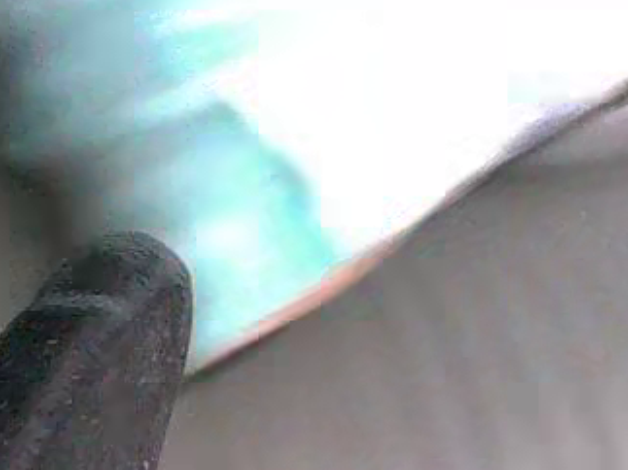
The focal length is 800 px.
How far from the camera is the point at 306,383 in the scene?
0.215m

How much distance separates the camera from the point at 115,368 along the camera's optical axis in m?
0.078

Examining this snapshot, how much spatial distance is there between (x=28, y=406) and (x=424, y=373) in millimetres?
168

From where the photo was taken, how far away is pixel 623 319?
24.8 centimetres

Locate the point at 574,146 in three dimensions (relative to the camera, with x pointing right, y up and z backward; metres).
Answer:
(0.112, 0.038, -0.328)

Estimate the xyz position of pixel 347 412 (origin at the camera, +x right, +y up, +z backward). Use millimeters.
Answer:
(9, -48, -212)

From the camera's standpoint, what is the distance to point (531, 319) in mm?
243

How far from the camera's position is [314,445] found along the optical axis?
20.5 cm

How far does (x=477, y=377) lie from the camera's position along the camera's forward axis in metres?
0.226

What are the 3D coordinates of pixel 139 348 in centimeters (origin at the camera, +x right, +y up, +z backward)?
(-1.8, -1.2, -8.5)

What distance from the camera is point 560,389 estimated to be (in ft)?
0.749

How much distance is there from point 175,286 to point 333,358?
0.129m

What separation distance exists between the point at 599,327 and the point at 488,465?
65 mm

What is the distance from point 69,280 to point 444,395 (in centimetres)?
15.2

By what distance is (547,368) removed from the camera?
232mm

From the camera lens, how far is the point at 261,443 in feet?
0.665
